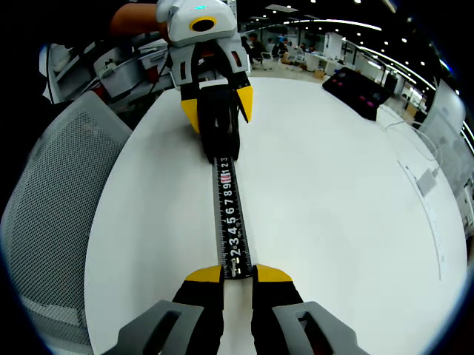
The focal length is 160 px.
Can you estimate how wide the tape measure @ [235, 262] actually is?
approx. 25 millimeters
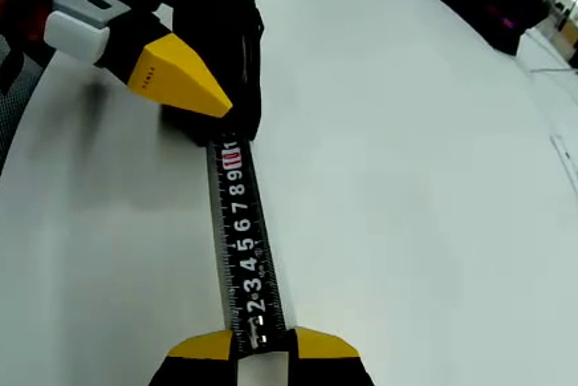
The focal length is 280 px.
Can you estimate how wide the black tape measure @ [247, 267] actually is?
approx. 23 millimeters
